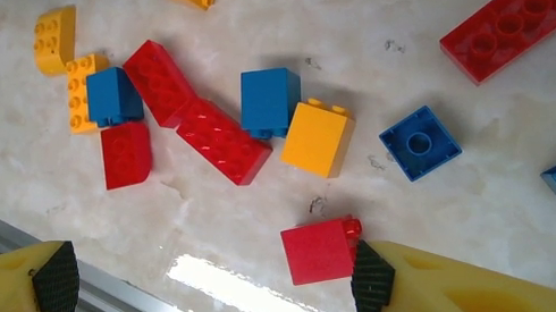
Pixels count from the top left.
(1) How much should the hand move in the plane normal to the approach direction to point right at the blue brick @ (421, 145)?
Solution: Right: 11.7 cm, then down: 6.3 cm.
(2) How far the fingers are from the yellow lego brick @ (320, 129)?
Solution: 18.6 cm.
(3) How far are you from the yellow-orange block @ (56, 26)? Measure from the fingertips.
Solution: 35.4 cm.
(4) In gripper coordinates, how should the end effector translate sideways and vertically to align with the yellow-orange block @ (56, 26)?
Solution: Left: 14.1 cm, then down: 4.7 cm.
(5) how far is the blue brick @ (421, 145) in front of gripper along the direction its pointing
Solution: 14.4 cm.
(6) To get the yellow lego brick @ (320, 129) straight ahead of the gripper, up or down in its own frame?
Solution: Down.
